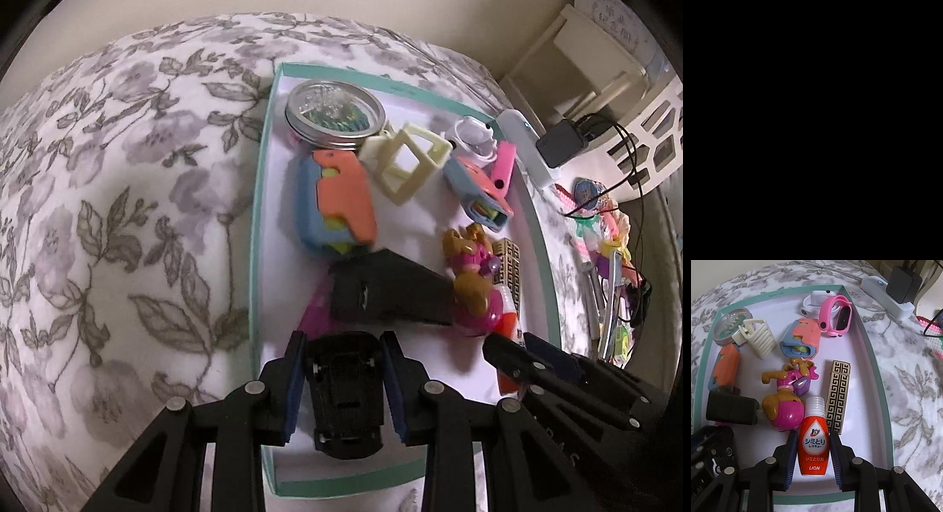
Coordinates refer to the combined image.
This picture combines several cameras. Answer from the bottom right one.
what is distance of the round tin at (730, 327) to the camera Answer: Roughly 0.168m.
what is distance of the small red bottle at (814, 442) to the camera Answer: Roughly 0.106m.
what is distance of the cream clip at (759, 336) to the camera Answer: Roughly 0.140m.
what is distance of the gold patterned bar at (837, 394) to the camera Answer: Roughly 0.143m.
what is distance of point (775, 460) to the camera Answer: Roughly 0.072m.
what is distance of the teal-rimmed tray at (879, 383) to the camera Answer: Roughly 0.138m.
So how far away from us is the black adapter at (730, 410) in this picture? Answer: Roughly 0.112m.
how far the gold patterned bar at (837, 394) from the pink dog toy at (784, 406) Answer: Roughly 0.056m.
